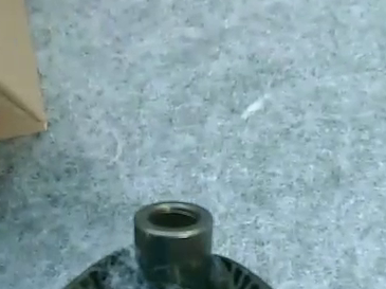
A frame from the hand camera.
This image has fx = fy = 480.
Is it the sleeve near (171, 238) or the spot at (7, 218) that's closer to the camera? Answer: the sleeve near (171, 238)
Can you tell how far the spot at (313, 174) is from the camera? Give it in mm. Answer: 182 mm
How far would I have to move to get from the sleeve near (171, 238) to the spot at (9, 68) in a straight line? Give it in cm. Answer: 8.9 cm
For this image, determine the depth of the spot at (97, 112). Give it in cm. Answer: 18.9 cm
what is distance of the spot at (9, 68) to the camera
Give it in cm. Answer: 15.7 cm
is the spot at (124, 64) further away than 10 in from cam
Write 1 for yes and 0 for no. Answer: 0
